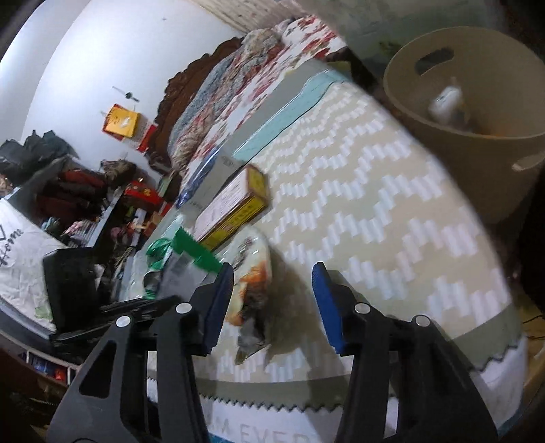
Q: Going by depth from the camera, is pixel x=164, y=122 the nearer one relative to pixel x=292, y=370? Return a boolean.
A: false
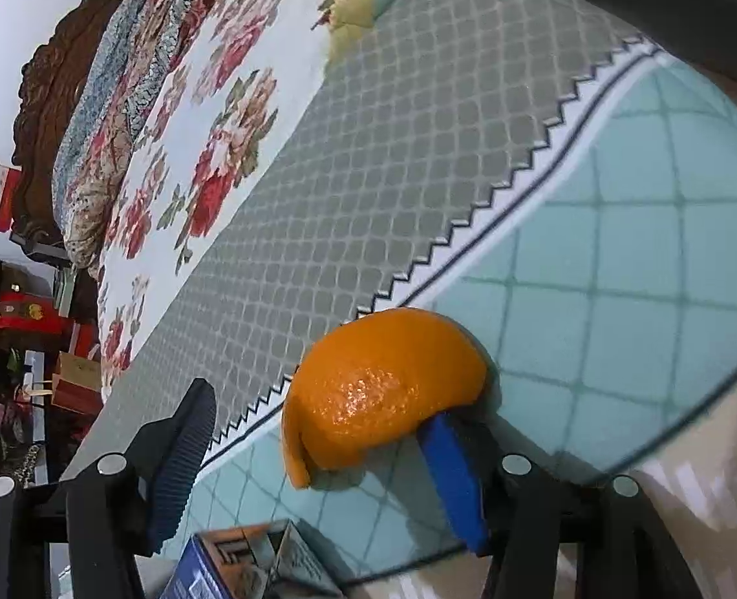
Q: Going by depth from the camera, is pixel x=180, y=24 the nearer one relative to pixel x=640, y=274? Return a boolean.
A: false
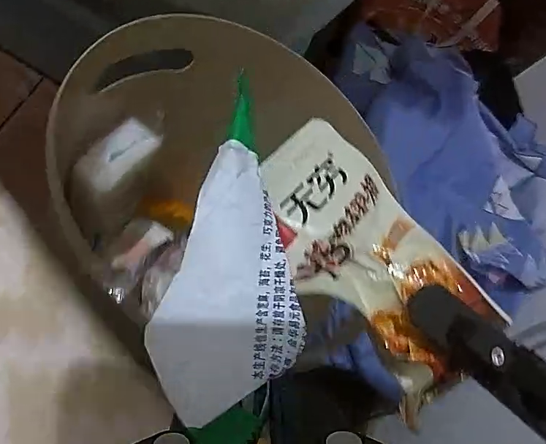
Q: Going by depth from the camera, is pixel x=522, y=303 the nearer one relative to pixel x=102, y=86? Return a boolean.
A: false
